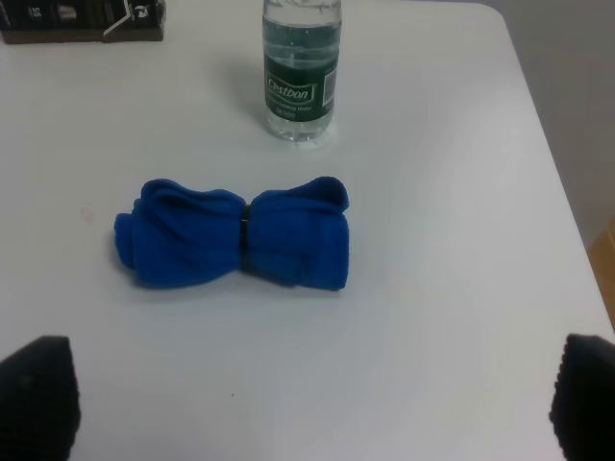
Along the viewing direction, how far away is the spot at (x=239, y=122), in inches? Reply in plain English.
The spot at (x=239, y=122) sits 20.9 inches from the camera.
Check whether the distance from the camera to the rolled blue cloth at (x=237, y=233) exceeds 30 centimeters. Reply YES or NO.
YES.
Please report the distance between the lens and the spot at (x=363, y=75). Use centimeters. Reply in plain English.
In this image, the depth of the spot at (x=363, y=75) is roughly 58.3 centimeters.
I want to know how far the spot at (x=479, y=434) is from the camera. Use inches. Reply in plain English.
The z-distance from the camera to the spot at (x=479, y=434) is 14.8 inches.
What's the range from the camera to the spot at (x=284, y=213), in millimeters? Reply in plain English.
The camera sees the spot at (x=284, y=213) at a depth of 399 millimeters.
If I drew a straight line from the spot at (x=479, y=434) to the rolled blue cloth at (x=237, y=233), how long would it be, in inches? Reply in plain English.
The segment joining the spot at (x=479, y=434) and the rolled blue cloth at (x=237, y=233) has a length of 8.0 inches.
